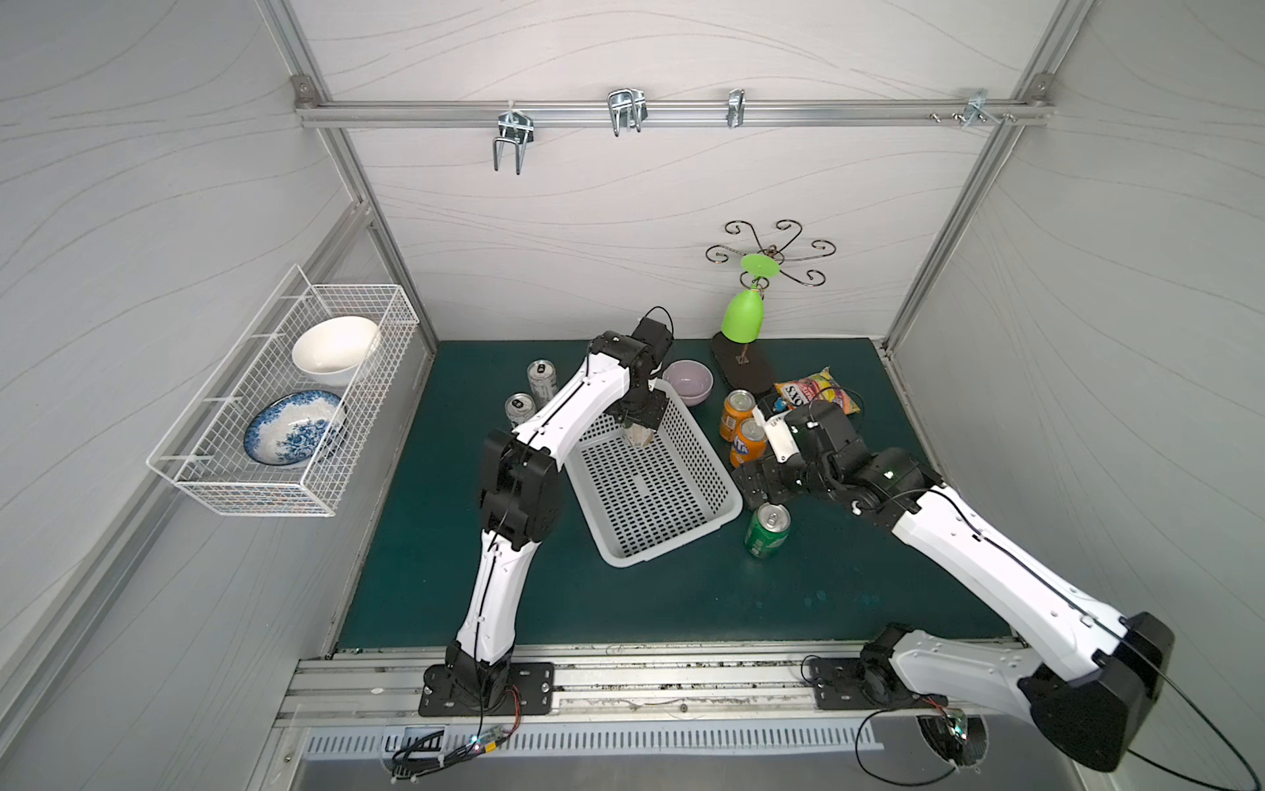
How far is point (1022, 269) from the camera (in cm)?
86.4
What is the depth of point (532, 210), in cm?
99.4
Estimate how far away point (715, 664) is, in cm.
78.8
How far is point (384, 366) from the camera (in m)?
0.722
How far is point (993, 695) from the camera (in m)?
0.512
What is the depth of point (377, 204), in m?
0.965
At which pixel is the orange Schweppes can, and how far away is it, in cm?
(747, 447), 93.8 cm
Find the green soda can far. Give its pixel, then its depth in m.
(768, 528), 0.812 m
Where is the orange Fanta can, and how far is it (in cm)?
(738, 404), 99.0 cm
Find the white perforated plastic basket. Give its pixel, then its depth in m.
(647, 493), 0.967 m
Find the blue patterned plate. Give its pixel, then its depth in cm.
(288, 430), 66.1 cm
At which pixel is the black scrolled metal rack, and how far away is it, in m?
(766, 262), 0.947 m
